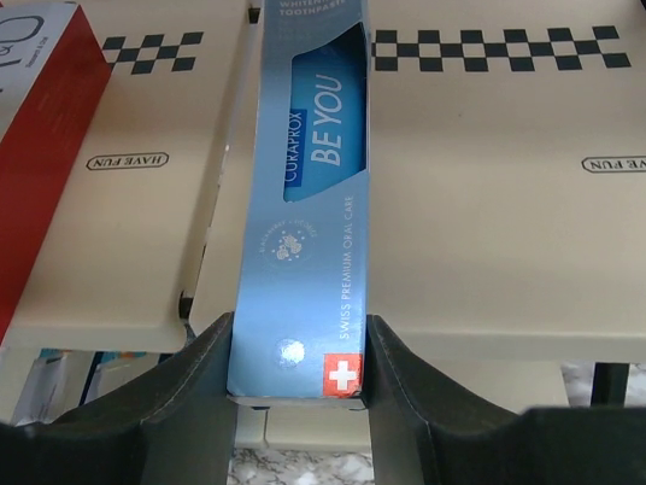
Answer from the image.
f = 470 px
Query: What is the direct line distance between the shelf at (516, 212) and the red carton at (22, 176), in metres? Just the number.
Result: 0.206
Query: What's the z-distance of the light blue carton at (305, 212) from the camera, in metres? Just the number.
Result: 0.135
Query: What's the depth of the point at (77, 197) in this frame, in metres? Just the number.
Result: 0.219
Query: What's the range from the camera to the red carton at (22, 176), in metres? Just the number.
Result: 0.194
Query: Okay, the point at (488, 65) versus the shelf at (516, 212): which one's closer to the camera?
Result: shelf at (516, 212)
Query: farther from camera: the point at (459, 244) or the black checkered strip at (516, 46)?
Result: black checkered strip at (516, 46)
